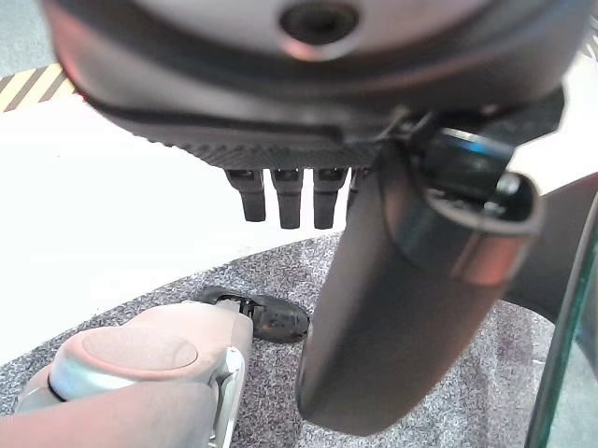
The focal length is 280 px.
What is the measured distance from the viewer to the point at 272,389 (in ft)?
1.461

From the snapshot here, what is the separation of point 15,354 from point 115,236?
8.37 inches

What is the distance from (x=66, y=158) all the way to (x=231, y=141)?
0.596 meters

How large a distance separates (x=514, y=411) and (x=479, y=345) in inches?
4.91

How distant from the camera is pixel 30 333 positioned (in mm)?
410

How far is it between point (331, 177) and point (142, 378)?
0.489 ft

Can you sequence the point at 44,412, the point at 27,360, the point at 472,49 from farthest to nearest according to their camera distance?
the point at 27,360, the point at 44,412, the point at 472,49

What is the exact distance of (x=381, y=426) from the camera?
85mm

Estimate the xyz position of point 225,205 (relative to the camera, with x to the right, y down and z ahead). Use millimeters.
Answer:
(-155, -55, 504)

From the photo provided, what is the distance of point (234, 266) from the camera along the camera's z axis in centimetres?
48.4

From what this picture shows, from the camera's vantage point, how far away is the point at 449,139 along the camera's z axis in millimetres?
52

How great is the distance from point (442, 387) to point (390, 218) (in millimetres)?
556

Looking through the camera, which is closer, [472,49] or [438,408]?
[472,49]

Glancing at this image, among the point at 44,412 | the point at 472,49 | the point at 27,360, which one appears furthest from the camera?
the point at 27,360

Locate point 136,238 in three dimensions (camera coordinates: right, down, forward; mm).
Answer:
(-294, 3, 472)

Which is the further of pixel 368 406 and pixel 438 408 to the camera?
pixel 438 408

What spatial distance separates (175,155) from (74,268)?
0.245 meters

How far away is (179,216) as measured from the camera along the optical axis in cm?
48.8

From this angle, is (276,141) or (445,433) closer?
(276,141)

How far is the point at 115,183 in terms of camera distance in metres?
0.485

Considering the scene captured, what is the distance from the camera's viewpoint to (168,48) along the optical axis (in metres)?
0.045

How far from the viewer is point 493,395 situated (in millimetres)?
504

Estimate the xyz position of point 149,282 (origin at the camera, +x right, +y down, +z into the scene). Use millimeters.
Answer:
(-265, 75, 460)
